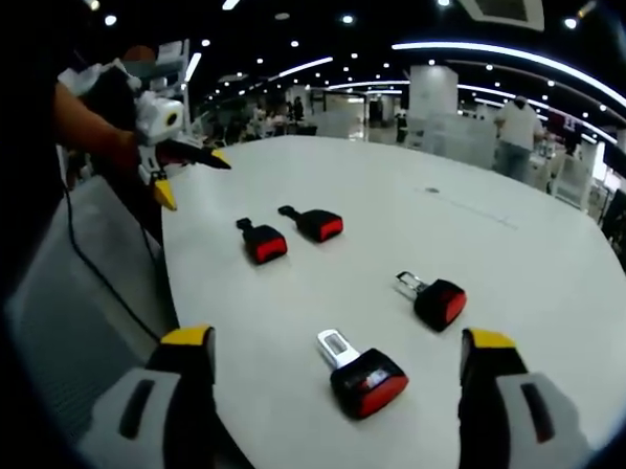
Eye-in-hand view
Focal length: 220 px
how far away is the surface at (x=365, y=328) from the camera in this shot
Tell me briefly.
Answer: Estimated at 8.1 inches.
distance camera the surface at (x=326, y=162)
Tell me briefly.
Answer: Maybe 31.7 inches.
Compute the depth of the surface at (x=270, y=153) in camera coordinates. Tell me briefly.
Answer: Roughly 42.4 inches.
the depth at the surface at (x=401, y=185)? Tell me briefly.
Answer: About 22.1 inches.
